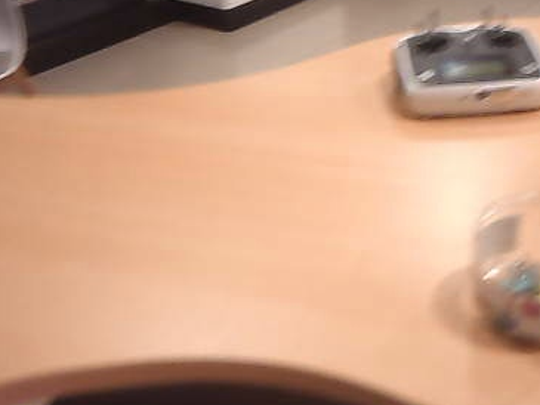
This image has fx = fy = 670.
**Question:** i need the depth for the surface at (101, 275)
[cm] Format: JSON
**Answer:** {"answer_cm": 57.5}

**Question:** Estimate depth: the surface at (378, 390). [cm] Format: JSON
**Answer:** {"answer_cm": 43.2}

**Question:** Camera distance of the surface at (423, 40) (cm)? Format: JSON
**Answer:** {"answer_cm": 80.4}

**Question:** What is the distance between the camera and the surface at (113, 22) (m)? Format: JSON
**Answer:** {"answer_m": 3.468}

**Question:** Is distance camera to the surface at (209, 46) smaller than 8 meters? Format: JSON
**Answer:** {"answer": true}

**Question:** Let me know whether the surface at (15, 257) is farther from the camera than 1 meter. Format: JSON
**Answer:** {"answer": false}

